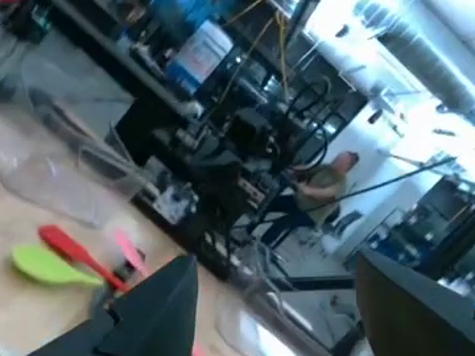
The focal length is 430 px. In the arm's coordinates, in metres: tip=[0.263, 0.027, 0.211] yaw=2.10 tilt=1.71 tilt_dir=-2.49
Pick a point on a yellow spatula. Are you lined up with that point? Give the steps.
Yellow spatula: pixel (37, 261)
Going straight down, the gripper lands: below the picture
Gap right in the picture ≈ -0.081 m
Gap up in the picture ≈ 0.279 m
Picture right, in the arm's axes = (cos(yaw), sin(yaw)) = (cos(2.10), sin(2.10)) = (-0.505, 0.863)
Picture up, in the arm's axes = (-sin(yaw), cos(yaw)) = (-0.863, -0.505)
Move = gap right × picture right + gap up × picture up = -0.081 × (-0.505, 0.863) + 0.279 × (-0.863, -0.505) = (-0.200, -0.211) m
Target = tip + move = (0.263, 0.027) + (-0.200, -0.211) = (0.063, -0.184) m
Length of the move = √((-0.200)² + (-0.211)²) = 0.291 m
Lined up (within 0.02 m)? 0.291 ≥ 0.02, so no
